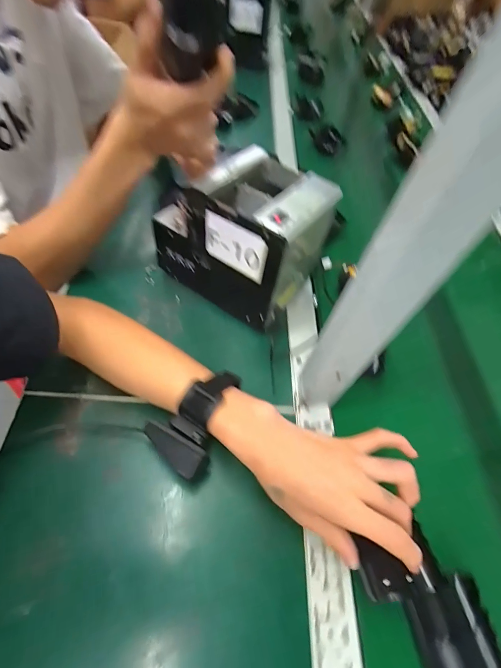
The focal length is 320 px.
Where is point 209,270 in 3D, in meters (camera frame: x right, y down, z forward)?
(-0.052, -0.076, 0.402)

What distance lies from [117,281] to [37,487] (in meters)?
0.27

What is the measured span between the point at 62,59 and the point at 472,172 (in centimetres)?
61.0

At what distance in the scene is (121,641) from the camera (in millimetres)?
246

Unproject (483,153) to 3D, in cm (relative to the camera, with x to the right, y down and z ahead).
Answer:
(10.3, -7.9, 15.3)

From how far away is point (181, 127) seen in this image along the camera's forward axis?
12.48 inches

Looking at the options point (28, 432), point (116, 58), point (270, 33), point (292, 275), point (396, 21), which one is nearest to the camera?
point (28, 432)

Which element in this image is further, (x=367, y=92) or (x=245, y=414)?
(x=367, y=92)

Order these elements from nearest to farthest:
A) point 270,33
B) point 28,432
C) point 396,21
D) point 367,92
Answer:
1. point 28,432
2. point 270,33
3. point 367,92
4. point 396,21

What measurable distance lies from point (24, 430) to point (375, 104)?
112.1cm

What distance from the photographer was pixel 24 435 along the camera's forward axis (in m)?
0.29

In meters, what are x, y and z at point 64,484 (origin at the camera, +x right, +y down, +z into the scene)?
(-0.176, 0.143, 0.284)

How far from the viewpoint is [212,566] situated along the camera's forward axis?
28.2 centimetres

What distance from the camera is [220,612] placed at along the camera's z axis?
267mm

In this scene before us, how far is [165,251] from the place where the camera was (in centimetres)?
42.6

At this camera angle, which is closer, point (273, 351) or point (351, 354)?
point (351, 354)

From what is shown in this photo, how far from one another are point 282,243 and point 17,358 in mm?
245

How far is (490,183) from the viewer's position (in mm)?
162

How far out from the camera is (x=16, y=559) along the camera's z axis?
252 mm

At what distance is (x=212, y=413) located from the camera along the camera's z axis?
0.28 metres

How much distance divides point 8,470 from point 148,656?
0.20 meters

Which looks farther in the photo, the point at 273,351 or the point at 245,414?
the point at 273,351

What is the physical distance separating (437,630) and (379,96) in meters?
1.15
